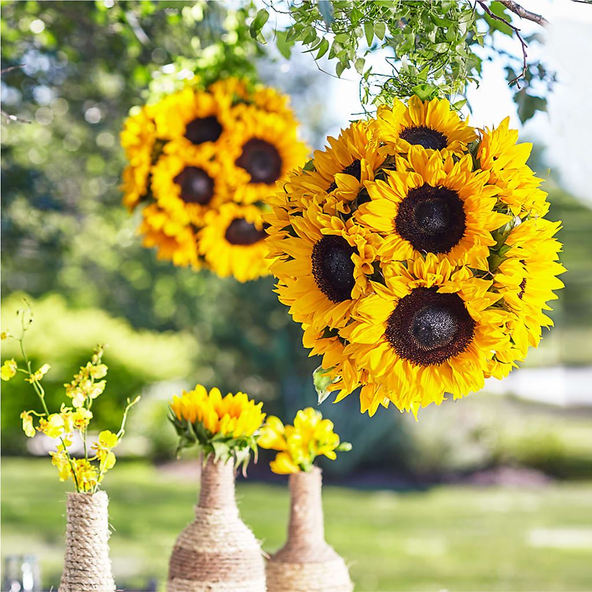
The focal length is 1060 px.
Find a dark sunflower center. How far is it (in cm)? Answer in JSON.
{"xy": [429, 326], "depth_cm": 100.3}
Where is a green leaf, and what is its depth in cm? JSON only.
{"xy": [321, 384], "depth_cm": 108.8}
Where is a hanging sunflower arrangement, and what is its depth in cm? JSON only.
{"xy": [415, 255], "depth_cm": 99.7}
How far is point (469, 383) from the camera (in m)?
1.030
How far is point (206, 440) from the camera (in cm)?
133.7
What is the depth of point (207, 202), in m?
1.556
